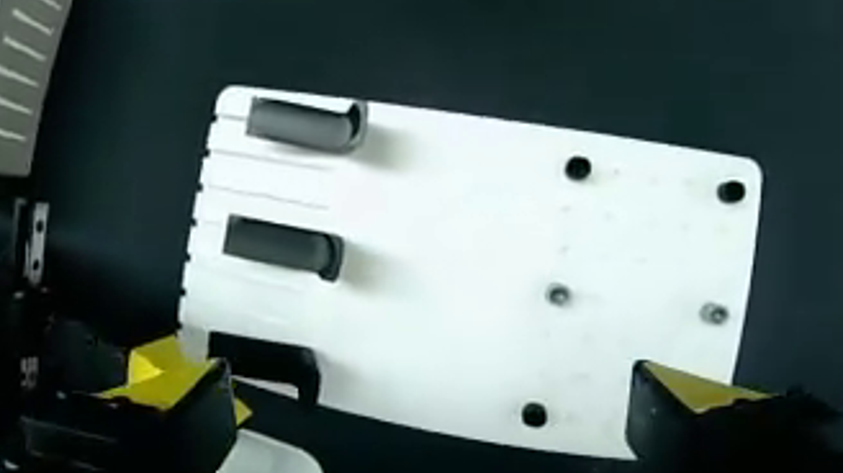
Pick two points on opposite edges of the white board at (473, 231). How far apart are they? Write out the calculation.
Physical span ≈ 15.9 cm
Endpoints: (443, 432), (491, 119)
Apparent span = sqrt((491 - 443)^2 + (432 - 119)^2) = 317 px
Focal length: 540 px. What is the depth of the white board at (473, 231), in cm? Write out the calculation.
Distance = focal length * physical span / apparent span = 540 * 15.9 / 317 = 27.1 cm
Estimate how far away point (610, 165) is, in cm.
25.5
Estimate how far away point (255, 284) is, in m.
0.274
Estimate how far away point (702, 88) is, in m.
0.261
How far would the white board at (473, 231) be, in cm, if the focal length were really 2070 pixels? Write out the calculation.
Distance = focal length * physical span / apparent span = 2070 * 15.9 / 317 = 103.8 cm
